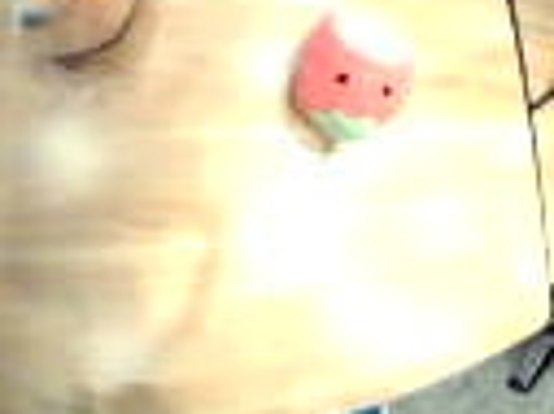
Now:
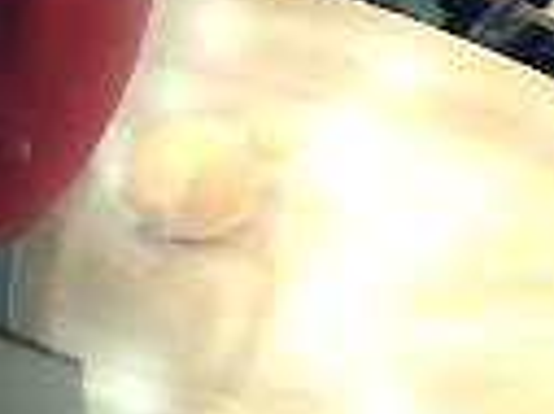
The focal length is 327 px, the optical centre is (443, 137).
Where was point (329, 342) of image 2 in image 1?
[222, 144]
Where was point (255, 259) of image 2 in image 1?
[144, 72]
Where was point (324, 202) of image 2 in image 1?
[207, 12]
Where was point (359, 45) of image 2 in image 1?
out of view
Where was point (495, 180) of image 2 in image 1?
out of view
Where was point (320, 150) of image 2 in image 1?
out of view
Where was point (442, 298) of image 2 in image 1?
hidden
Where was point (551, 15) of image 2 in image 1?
out of view
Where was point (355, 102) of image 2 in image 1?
out of view
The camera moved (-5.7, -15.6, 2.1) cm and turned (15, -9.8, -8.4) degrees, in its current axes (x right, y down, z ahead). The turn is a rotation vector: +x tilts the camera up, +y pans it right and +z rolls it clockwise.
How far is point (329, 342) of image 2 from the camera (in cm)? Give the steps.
In image 1: (222, 144)
Lens distortion: too large to triangulate
Depth by eye ~ 29.8 cm
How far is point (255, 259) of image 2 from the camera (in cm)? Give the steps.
In image 1: (144, 72)
Lens distortion: too large to triangulate
Depth by eye ~ 29.4 cm
